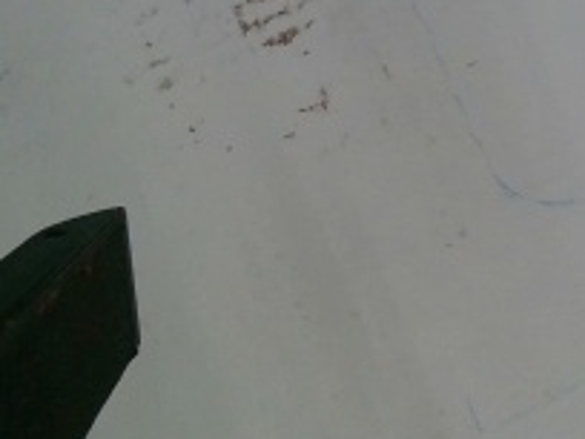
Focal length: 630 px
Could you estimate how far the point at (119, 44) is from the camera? 274 millimetres
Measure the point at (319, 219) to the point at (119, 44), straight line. 115 millimetres
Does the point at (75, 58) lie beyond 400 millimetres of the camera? no
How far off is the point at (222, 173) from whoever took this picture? 269 millimetres
